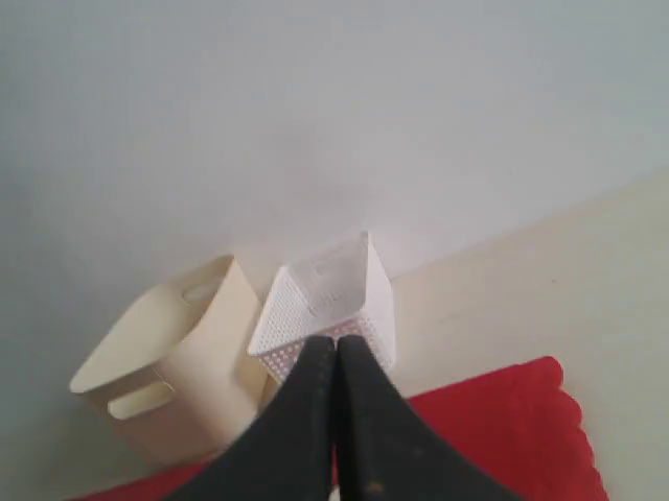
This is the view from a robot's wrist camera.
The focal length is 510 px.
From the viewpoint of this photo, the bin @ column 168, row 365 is 53 centimetres away.
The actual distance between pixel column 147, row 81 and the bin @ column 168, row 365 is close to 35 centimetres.
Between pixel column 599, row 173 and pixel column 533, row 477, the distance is 41 centimetres.
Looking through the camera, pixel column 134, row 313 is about 72 centimetres away.
